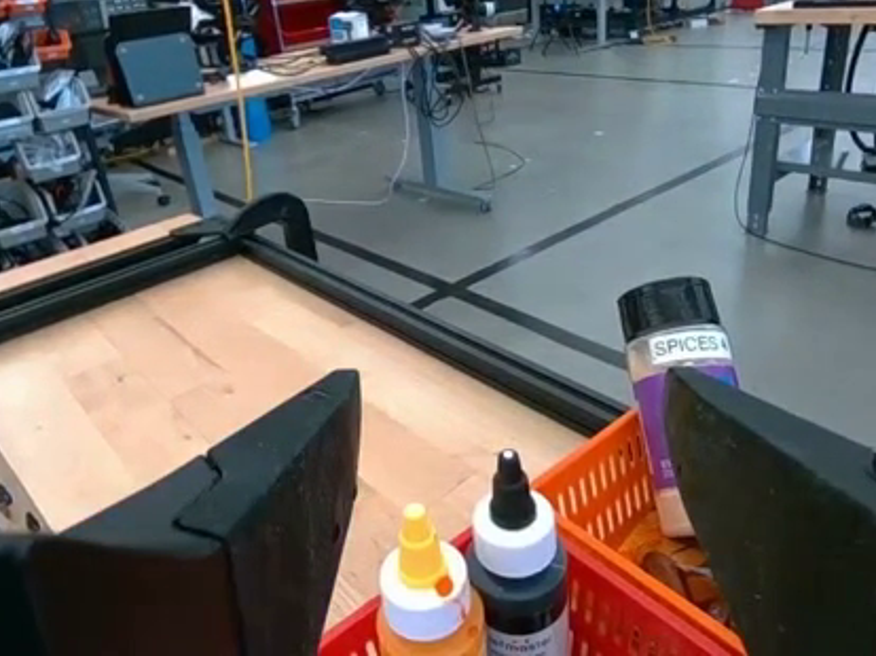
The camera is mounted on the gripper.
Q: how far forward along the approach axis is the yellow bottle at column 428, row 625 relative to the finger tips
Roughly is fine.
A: About 6 centimetres, forward only.
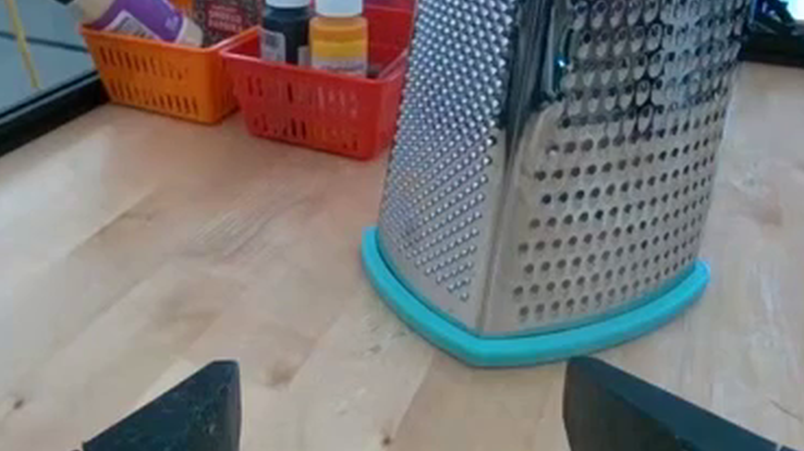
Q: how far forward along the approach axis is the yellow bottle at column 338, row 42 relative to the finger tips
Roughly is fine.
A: About 34 centimetres, forward only.
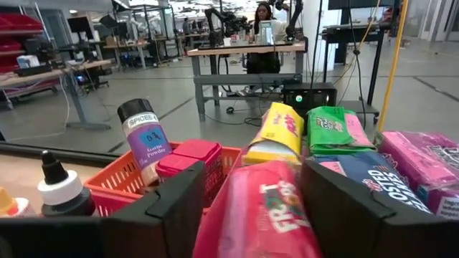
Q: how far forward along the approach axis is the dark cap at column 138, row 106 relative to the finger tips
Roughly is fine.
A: About 20 centimetres, forward only.
